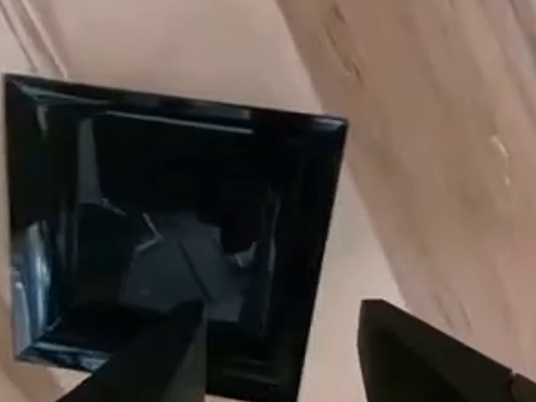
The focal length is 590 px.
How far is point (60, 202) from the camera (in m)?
0.11
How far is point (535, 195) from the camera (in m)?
0.11
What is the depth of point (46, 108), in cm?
10.6
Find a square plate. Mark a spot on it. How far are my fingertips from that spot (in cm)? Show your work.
Where the fingertips would meet: pixel (290, 320), depth: about 10.9 cm
Square plate: pixel (169, 230), depth: about 11.0 cm
Ahead = object depth - fingertip depth = 11.0 - 10.9 = 0.1 cm
Right of the fingertips: about -2.2 cm
Down from the fingertips: about -1.7 cm
Distance = sqrt(ahead^2 + right^2 + down^2) = sqrt(0.1^2 + (-2.2)^2 + (-1.7)^2) = 2.8 cm
